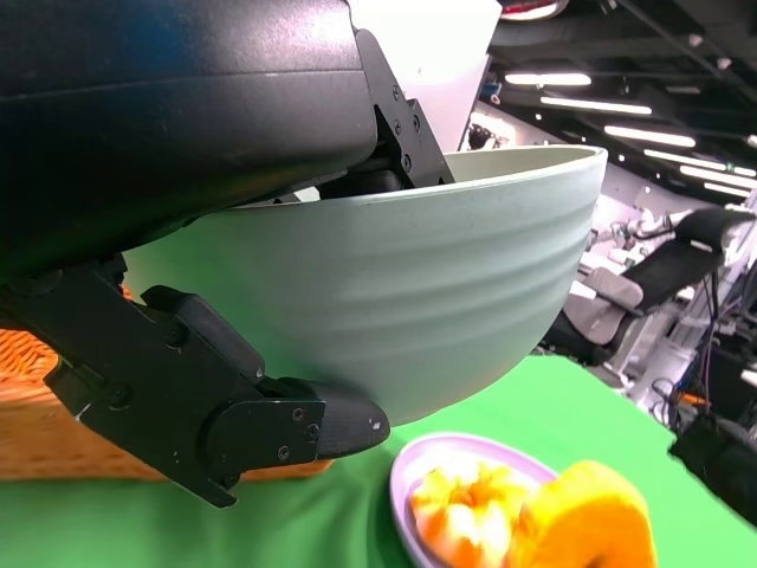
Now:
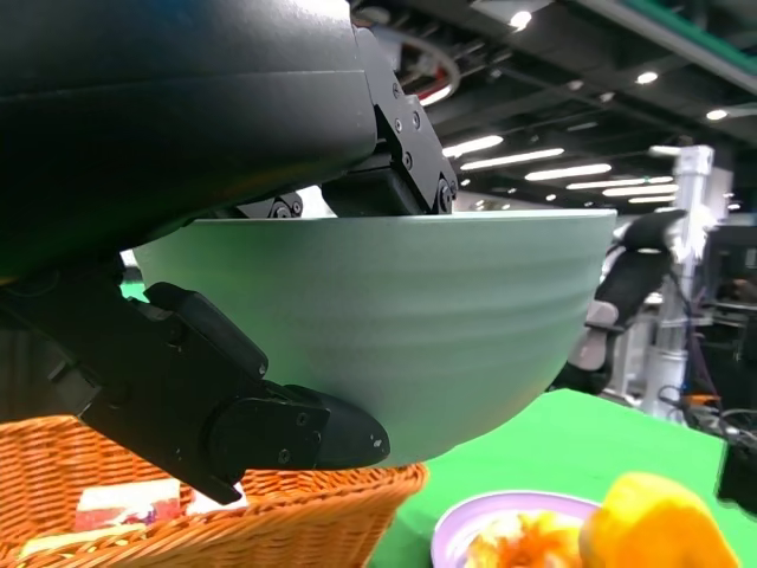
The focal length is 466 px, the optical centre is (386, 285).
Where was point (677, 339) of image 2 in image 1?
[692, 338]
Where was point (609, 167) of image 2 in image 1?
[695, 143]
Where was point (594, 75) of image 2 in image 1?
[720, 33]
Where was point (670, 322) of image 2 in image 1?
[692, 320]
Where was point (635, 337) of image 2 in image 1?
[652, 324]
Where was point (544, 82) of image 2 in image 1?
[661, 28]
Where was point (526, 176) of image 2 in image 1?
[604, 128]
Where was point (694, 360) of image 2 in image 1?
[701, 362]
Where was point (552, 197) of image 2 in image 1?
[622, 157]
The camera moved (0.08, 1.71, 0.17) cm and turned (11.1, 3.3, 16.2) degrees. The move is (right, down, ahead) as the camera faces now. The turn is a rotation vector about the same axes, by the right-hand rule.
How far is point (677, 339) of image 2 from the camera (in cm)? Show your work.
In image 1: (692, 338)
Lens distortion: small
Without the rotation = (692, 338) rotated by (-11.1, -3.3, -16.2) degrees = (677, 343)
Disparity in y = 343 - 339 = 4 px, too small to triangulate
Depth ≈ 247.8 cm
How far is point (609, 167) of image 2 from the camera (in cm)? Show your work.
In image 1: (695, 143)
Lens distortion: small
Without the rotation = (695, 143) rotated by (-11.1, -3.3, -16.2) degrees = (608, 170)
Disparity in y = 170 - 167 = 3 px, too small to triangulate
Depth ≈ 555.8 cm
